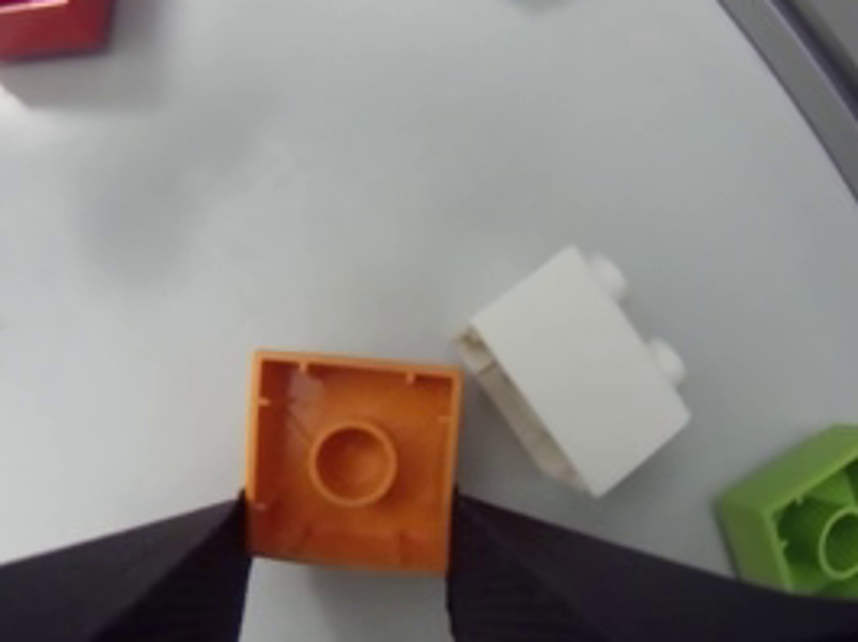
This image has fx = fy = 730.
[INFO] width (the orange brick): 1.3 inches
